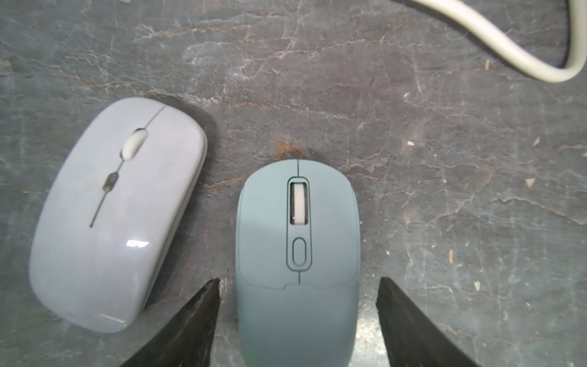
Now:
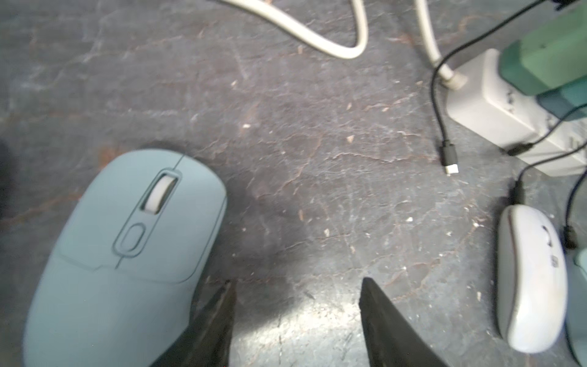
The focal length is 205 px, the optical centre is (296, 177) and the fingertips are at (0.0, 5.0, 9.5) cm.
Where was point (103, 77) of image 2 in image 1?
[291, 74]
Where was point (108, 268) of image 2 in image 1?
[293, 285]
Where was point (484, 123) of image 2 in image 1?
out of view
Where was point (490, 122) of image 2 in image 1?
out of view
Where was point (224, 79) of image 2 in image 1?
[398, 89]
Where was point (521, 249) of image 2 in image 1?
out of view
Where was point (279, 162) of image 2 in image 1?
[438, 191]
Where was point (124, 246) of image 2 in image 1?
[297, 262]
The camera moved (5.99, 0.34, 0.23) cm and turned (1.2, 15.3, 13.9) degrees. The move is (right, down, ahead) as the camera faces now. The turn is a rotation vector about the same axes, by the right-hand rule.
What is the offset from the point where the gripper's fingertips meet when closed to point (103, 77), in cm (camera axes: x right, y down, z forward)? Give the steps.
Same point in image 1: (291, 74)
Lens distortion: small
Without the rotation = (291, 74) rotated by (-1.2, -15.3, -13.9) degrees = (209, 85)
Disparity in x = 209 - 103 = 106 px
Pixels from centre = 209 - 296 = -87 px
Depth = (focal length * move right - pixels from centre * move ahead) / disparity = (205 * 5.99 - (-87) * 0.23) / 106 = (1227.95 - (-20.01)) / 106 = 1247.96 / 106 = 11.8 cm
Right of the camera ~ -11.2 cm
Down from the camera ~ -5.4 cm
From the fingertips = (right, down, depth) - fingertips = (-11.2, -5.4, 11.8) - (0.0, 5.0, 9.5) = (-11.2, -10.4, 2.3) cm
Between the fingers? no
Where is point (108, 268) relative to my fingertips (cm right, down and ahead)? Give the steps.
Same point in image 1: (293, 285)
Lens distortion: small
Without the rotation = (293, 285) rotated by (-1.2, -15.3, -13.9) degrees = (265, 297)
Disparity in x = 265 - 108 = 157 px
Pixels from centre = 265 - 296 = -31 px
Depth = (focal length * move right - pixels from centre * move ahead) / disparity = (205 * 5.99 - (-31) * 0.23) / 157 = (1227.95 - (-7.13)) / 157 = 1235.08 / 157 = 7.9 cm
Right of the camera ~ -7.3 cm
Down from the camera ~ 3.3 cm
From the fingertips = (right, down, depth) - fingertips = (-7.3, 3.3, 7.9) - (0.0, 5.0, 9.5) = (-7.3, -1.7, -1.6) cm
Between the fingers? no
